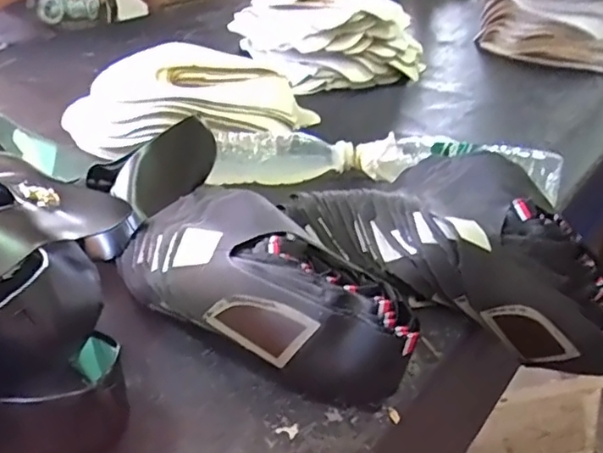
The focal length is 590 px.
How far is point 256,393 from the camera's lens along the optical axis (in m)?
0.43

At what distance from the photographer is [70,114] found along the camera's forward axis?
808 millimetres

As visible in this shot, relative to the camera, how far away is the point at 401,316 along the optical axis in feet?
1.33

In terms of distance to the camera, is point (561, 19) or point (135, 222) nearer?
point (135, 222)

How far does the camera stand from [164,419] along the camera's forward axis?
407 mm

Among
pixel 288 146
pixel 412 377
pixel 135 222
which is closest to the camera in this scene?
pixel 412 377

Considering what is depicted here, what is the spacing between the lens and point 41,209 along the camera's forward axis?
437 millimetres

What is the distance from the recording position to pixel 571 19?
1074mm

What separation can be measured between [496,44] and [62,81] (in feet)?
2.71

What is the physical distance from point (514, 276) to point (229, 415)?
254mm

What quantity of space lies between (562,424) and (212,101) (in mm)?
781

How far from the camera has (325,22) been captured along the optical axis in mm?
1005

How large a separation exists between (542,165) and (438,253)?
0.20 m

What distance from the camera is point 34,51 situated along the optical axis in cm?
114.2

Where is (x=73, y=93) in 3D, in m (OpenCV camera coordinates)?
(-0.377, -0.219, 0.977)

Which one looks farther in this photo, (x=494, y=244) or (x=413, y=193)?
(x=413, y=193)

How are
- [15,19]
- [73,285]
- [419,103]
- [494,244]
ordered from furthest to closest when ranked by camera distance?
[15,19] > [419,103] > [494,244] > [73,285]

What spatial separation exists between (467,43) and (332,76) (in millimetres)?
397

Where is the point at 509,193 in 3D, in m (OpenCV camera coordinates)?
(0.188, -0.030, 0.536)

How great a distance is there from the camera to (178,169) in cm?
59.5

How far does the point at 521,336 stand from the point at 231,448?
0.26 meters

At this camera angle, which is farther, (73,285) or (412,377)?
(412,377)

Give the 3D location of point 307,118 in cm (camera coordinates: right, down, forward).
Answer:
(0.9, -15.9, 87.1)
